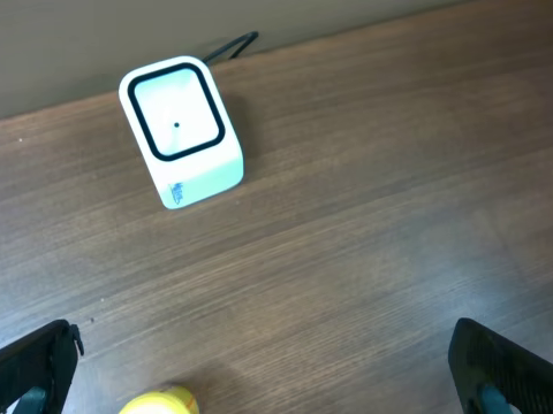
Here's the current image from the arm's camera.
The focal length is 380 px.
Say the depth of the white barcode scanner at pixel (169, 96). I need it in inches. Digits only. 13.8
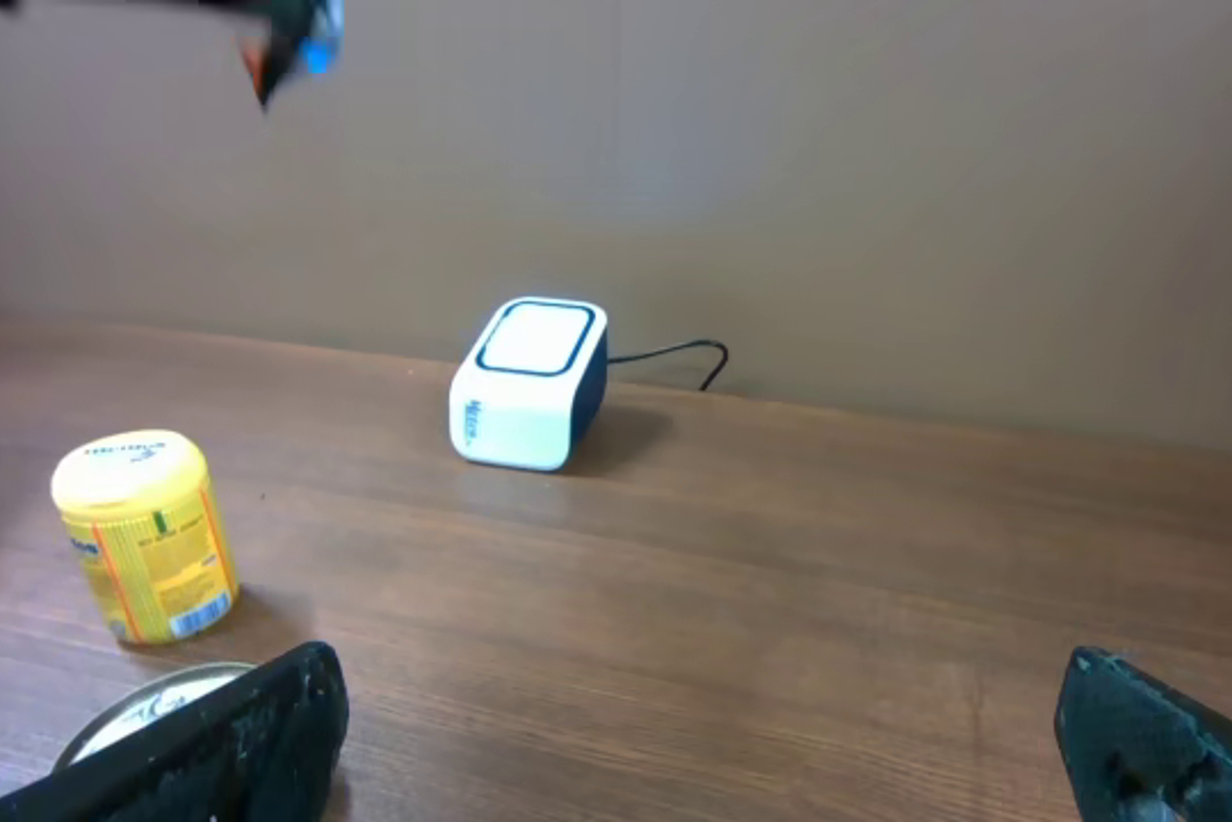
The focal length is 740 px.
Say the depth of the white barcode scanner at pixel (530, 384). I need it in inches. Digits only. 19.9
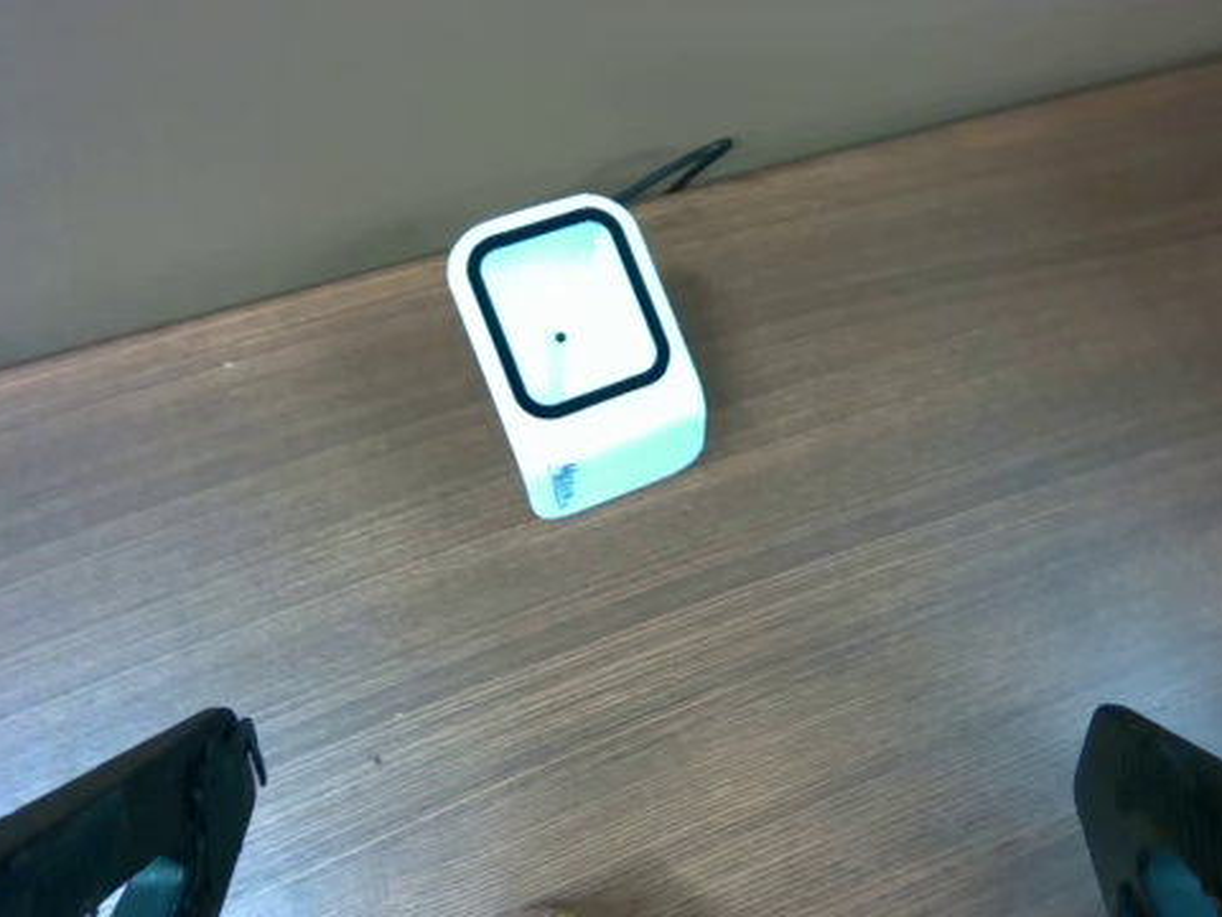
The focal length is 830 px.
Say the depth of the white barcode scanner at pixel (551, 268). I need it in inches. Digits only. 14.4
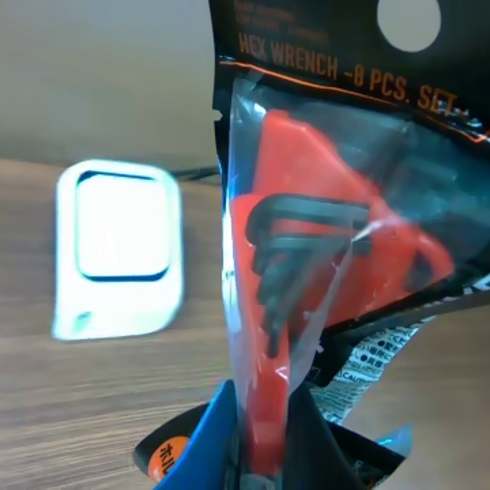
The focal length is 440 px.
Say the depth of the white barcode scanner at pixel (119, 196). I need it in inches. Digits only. 13.3
